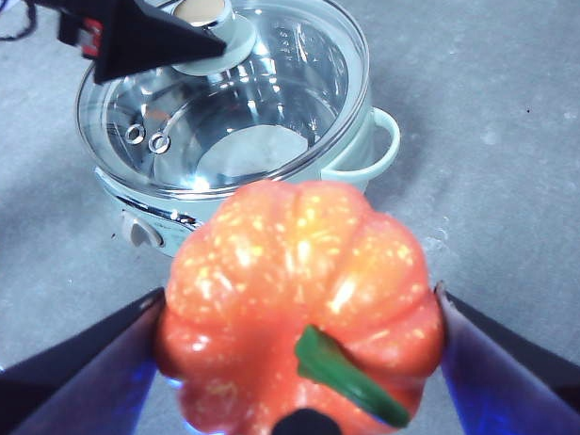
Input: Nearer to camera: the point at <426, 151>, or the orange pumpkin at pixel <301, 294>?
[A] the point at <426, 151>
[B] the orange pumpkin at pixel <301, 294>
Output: [B]
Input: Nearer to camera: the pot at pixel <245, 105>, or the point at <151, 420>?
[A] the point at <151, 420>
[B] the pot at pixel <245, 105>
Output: [A]
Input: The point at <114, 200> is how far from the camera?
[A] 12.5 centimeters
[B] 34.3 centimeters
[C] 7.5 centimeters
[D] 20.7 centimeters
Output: [B]
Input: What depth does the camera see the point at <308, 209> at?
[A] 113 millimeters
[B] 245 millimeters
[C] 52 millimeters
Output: [A]
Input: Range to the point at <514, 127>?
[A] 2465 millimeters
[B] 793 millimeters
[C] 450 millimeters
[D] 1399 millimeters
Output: [C]
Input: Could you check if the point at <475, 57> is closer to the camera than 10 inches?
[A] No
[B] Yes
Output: [A]
